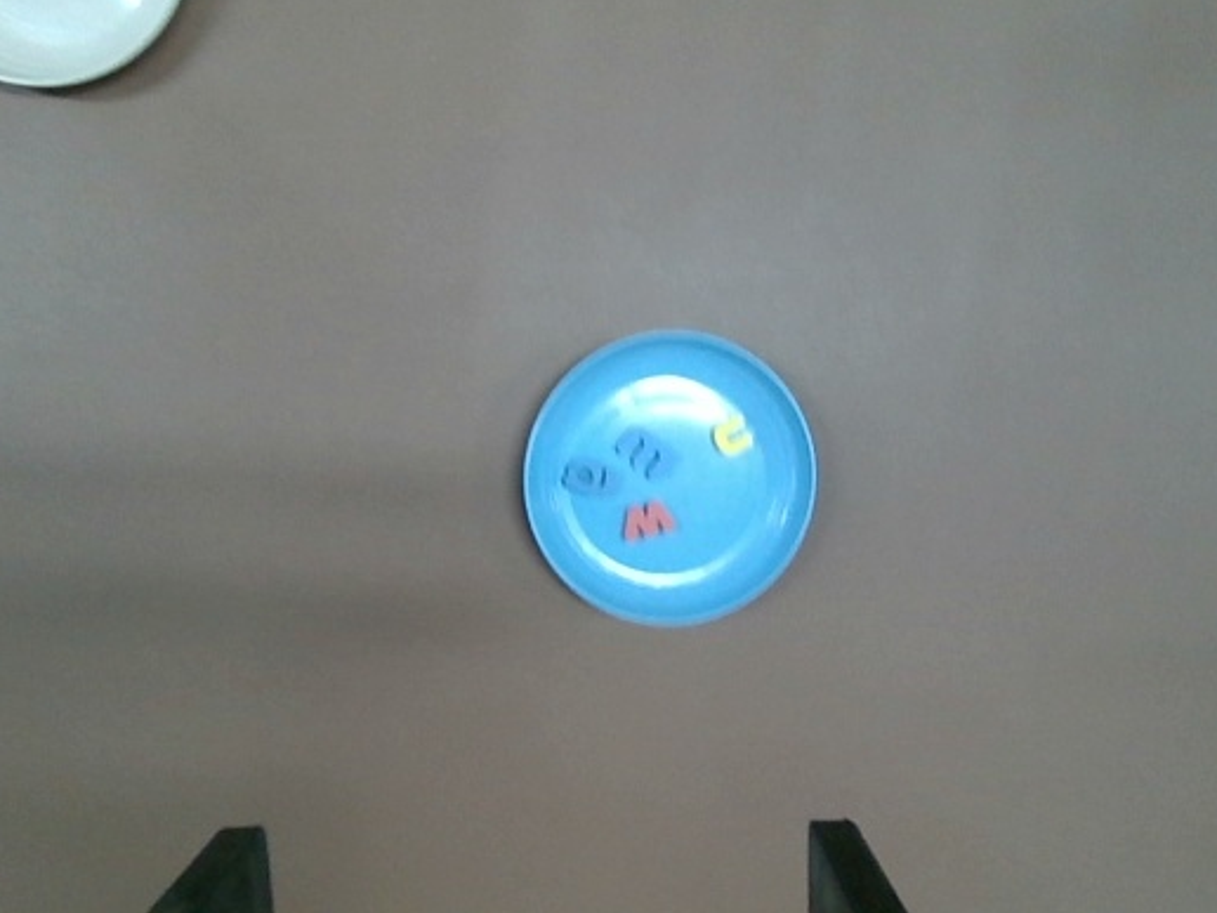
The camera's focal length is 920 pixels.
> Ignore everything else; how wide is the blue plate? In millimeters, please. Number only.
196
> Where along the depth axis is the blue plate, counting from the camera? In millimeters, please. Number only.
628
